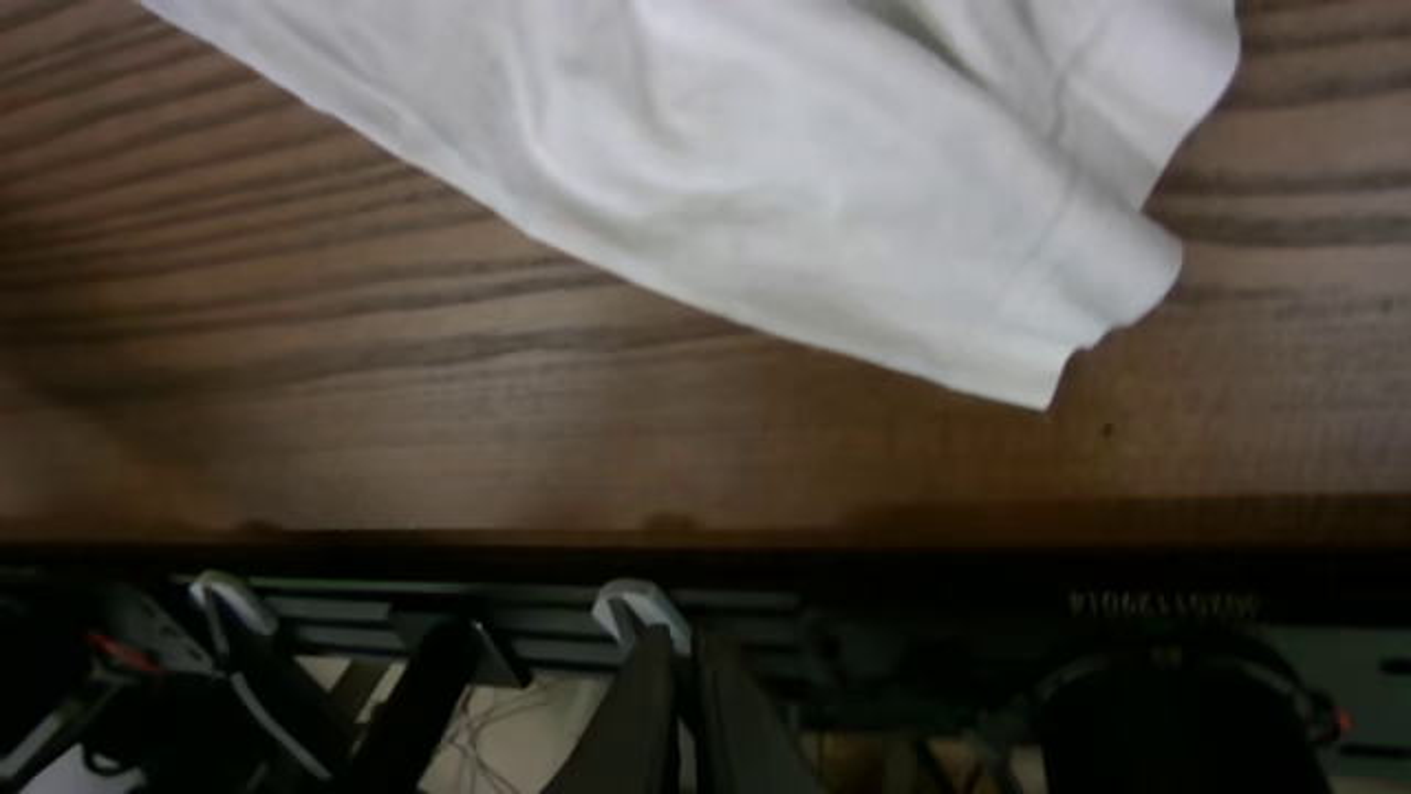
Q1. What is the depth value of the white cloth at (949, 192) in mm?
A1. 155 mm

